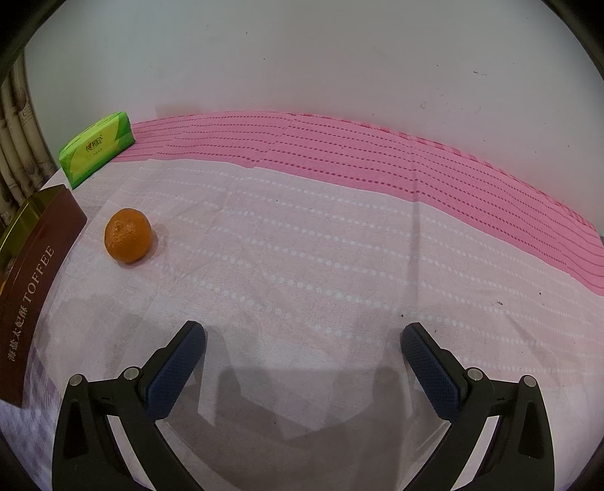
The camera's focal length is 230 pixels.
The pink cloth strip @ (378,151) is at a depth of 8.6 inches.
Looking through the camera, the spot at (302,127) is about 9.7 inches away.
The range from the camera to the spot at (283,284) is 5.1 inches.
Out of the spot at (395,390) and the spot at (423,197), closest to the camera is the spot at (395,390).
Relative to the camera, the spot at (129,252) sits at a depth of 4.9 inches.
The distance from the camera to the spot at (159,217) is 6.4 inches.
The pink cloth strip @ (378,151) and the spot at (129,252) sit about 9.5 inches from each other.
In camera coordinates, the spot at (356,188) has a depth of 7.0 inches.
